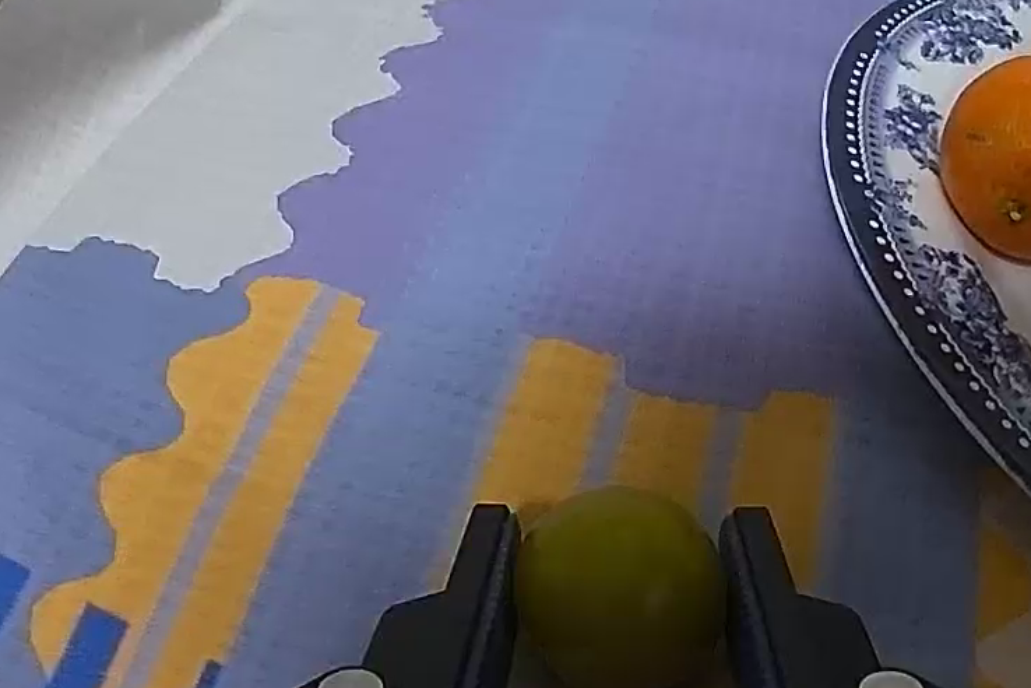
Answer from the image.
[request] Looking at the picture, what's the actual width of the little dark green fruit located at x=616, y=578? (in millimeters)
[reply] Around 27 millimeters across.
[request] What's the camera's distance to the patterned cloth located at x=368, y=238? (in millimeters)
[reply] 174 millimeters from the camera.
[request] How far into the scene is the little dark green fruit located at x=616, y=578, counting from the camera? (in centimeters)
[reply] It's 10.3 centimeters away.
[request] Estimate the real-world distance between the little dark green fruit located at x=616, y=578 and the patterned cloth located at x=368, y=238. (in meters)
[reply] Just about 0.101 meters.
